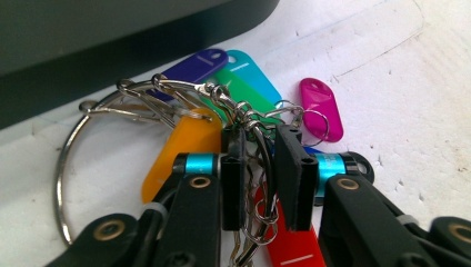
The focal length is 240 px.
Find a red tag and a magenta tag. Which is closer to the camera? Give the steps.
Red tag: at (289, 245), depth ≈ 9.2 cm
Magenta tag: at (319, 105), depth ≈ 13.7 cm
Comparison: 9.2 < 13.7
Closer: red tag
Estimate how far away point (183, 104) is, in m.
0.102
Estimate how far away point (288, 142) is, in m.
0.082
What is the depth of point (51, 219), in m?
0.096
